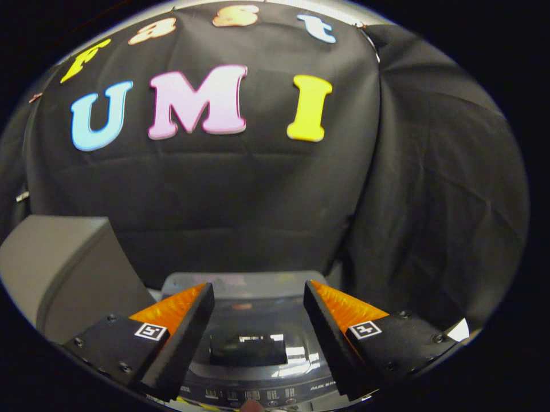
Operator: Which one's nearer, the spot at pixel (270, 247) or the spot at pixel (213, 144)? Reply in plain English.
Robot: Between the spot at pixel (270, 247) and the spot at pixel (213, 144), the one that comes first in depth is the spot at pixel (213, 144).
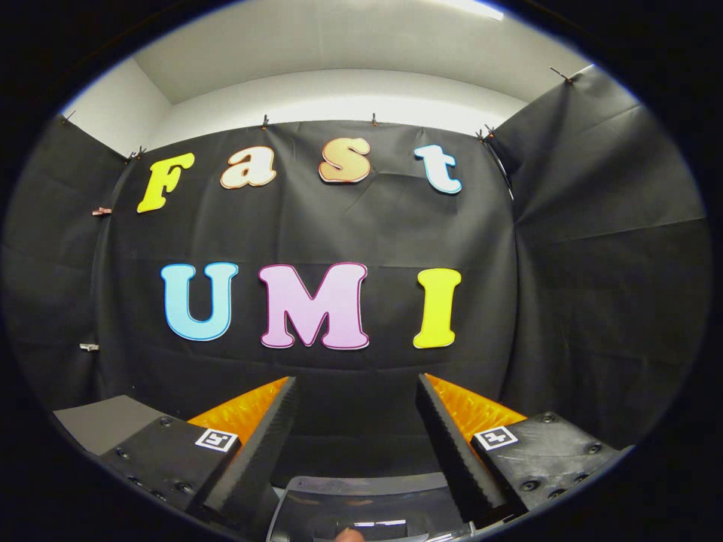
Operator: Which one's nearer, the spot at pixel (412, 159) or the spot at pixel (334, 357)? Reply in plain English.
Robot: Between the spot at pixel (412, 159) and the spot at pixel (334, 357), the one that comes first in depth is the spot at pixel (334, 357).
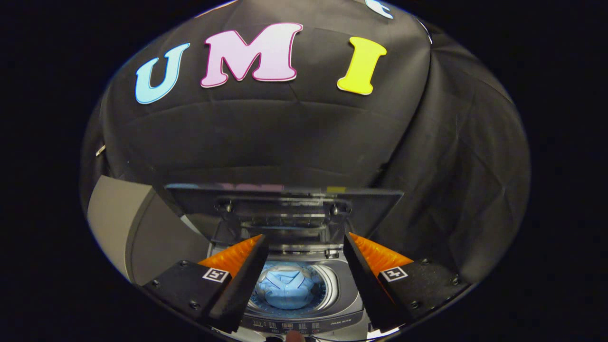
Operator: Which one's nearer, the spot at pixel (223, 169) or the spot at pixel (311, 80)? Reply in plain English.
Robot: Between the spot at pixel (223, 169) and the spot at pixel (311, 80), the one that comes first in depth is the spot at pixel (311, 80).
